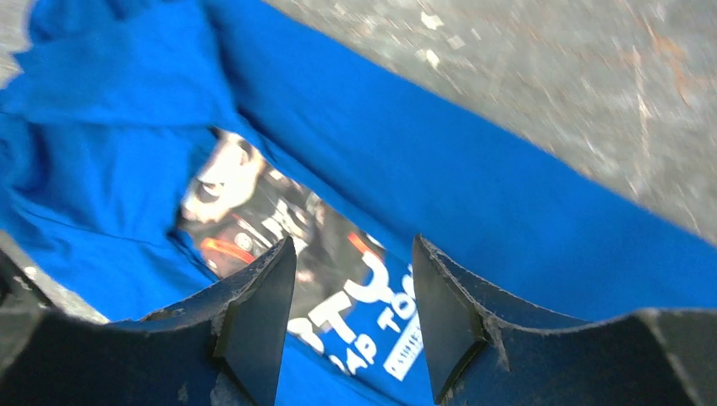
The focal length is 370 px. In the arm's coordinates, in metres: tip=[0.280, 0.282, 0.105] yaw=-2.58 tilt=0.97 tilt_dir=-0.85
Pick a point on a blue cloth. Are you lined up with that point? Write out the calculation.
Blue cloth: pixel (148, 69)
Going straight down, the gripper lands at: (385, 238)
Error right in the image ~ -0.176 m
Error up in the image ~ 0.125 m
Image right, in the arm's axes = (cos(yaw), sin(yaw)) = (cos(-2.58), sin(-2.58)) = (-0.846, -0.533)
Image up, in the arm's axes = (-sin(yaw), cos(yaw)) = (0.533, -0.846)
Move = error right * image right + error up * image up = -0.176 * (-0.846, -0.533) + 0.125 * (0.533, -0.846) = (0.216, -0.012) m
Goal = tip + move = (0.280, 0.282) + (0.216, -0.012) = (0.496, 0.270) m
Distance to move = sqrt(0.216**2 + (-0.012)**2) = 0.216 m
Lined up (within 0.02 m)? 0.216 >= 0.02, so no
